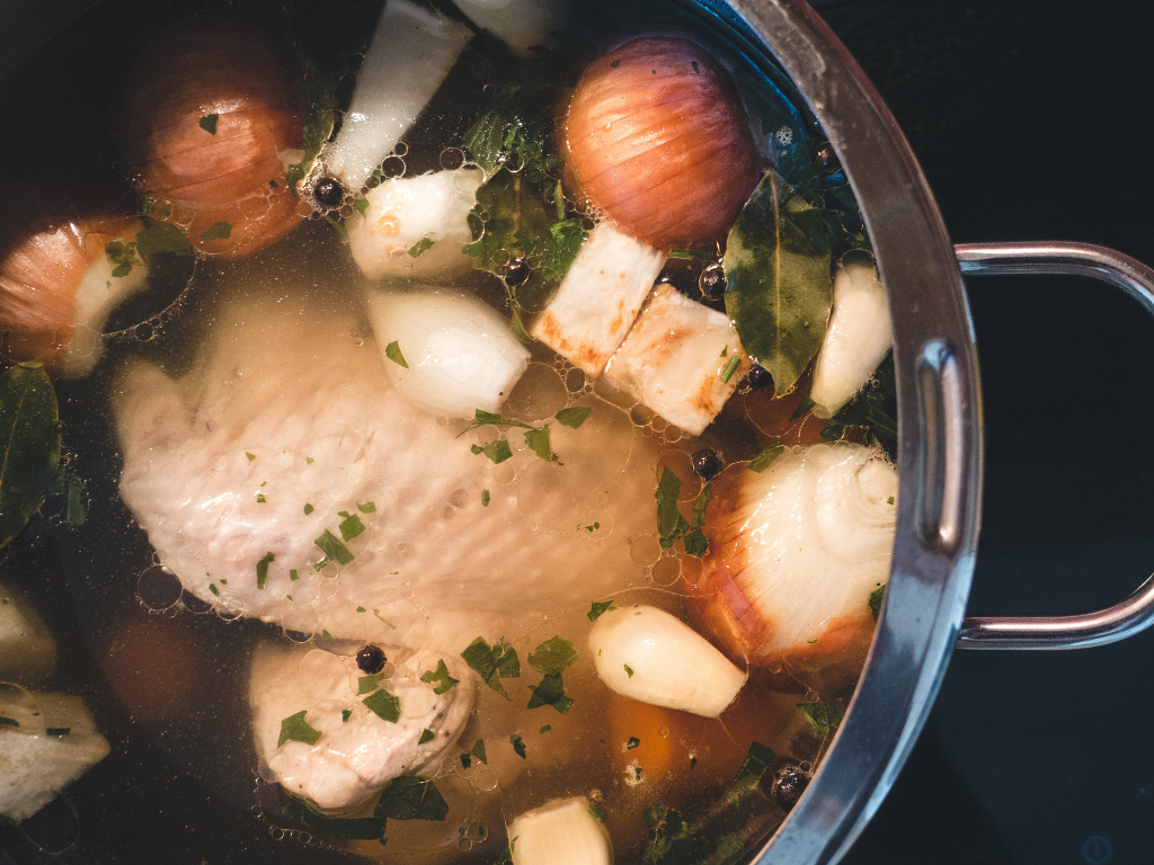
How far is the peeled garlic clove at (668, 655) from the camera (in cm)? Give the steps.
Opposite edges: (592, 628), (734, 698)
Actual span ≈ 3.4 cm
Span in the image = √((734 − 592)² + (698 − 628)²) = 158 px
Focal length ≈ 1360 px
Distance from the camera = focal length × actual span ÷ span in the image = 1360 × 3.4 ÷ 158 = 29.3 cm
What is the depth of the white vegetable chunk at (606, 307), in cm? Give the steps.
Opposite edges: (637, 239), (564, 357)
Actual span ≈ 3.0 cm
Span in the image = √((637 − 564)² + (357 − 239)²) = 139 px
Distance from the camera = focal length × actual span ÷ span in the image = 1360 × 3.0 ÷ 139 = 29.4 cm
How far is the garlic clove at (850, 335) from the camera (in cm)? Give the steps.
Opposite edges: (862, 256), (826, 419)
Actual span ≈ 3.5 cm
Span in the image = √((862 − 826)² + (419 − 256)²) = 167 px
Distance from the camera = focal length × actual span ÷ span in the image = 1360 × 3.5 ÷ 167 = 28.5 cm
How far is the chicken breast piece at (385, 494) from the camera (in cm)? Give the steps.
Opposite edges: (112, 395), (655, 528)
Actual span ≈ 12.3 cm
Span in the image = √((655 − 112)² + (528 − 395)²) = 559 px
Distance from the camera = focal length × actual span ÷ span in the image = 1360 × 12.3 ÷ 559 = 29.9 cm
